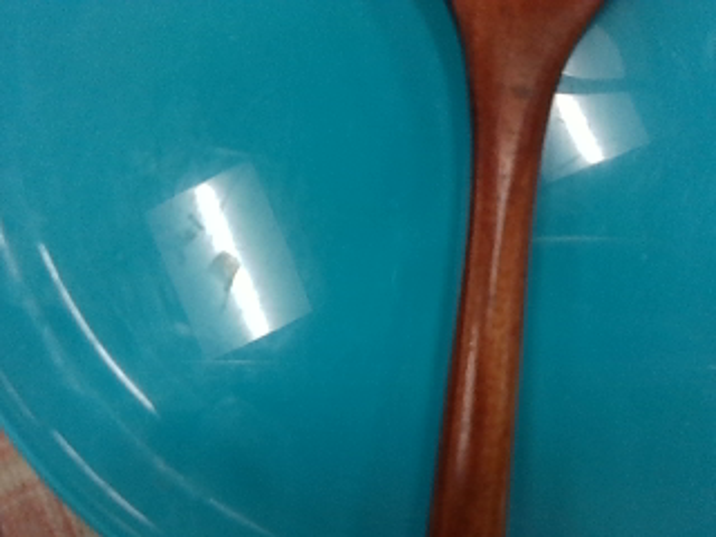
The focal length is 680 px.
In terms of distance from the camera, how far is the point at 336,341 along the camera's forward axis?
95 millimetres

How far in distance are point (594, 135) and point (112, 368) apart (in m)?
0.074

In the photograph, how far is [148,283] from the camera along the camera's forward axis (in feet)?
0.320

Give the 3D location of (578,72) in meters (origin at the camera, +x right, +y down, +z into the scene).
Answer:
(0.029, -0.027, 0.097)

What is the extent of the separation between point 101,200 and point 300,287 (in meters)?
0.032

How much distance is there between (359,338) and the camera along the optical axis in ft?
0.311

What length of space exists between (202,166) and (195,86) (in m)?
0.012

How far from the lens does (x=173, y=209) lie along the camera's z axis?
0.323ft

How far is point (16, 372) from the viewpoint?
95 mm

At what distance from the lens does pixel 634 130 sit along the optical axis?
95 millimetres

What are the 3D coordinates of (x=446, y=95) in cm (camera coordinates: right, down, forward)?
(1.1, -2.5, 9.8)

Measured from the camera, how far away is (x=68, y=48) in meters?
0.102

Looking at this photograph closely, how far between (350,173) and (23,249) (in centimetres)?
4.8

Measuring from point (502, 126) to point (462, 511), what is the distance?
4.8cm

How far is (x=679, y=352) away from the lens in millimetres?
93

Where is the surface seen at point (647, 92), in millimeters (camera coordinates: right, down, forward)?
(39, -24, 96)

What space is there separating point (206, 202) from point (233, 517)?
4.4cm

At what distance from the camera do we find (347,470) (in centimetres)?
9.3
